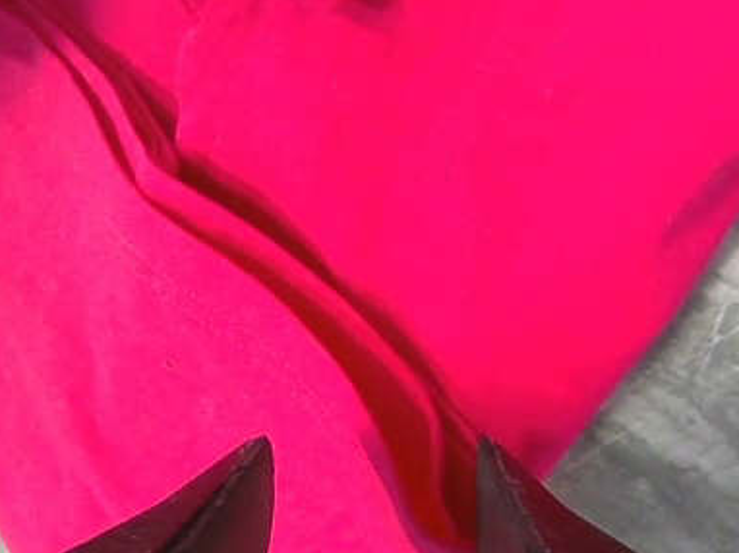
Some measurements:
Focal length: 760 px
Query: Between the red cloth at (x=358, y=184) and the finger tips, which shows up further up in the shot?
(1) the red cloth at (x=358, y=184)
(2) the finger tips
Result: 1
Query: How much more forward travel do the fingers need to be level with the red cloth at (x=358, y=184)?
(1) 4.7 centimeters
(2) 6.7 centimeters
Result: 1
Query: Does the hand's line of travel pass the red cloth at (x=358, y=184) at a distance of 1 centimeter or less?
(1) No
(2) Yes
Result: 1
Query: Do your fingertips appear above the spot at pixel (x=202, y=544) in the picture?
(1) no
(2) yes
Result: 2
